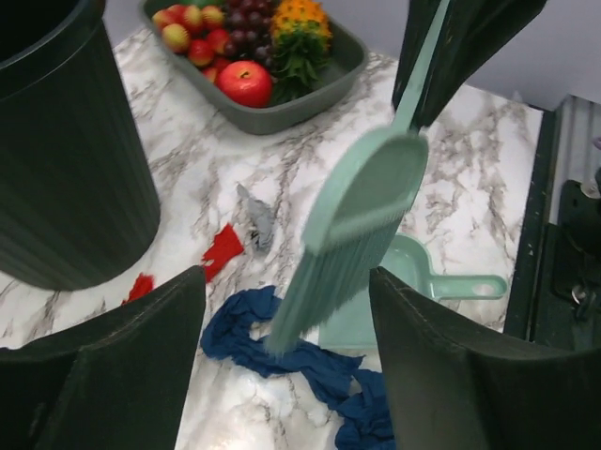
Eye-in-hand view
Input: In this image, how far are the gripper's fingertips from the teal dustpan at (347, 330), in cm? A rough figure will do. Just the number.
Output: 28
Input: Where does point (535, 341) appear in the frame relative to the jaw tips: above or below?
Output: below
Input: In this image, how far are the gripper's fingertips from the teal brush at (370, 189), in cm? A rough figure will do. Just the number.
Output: 6
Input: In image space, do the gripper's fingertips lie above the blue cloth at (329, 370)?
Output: yes
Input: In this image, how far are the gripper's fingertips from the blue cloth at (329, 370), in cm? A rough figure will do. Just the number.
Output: 24
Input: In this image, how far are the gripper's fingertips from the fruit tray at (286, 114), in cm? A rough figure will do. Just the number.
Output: 40
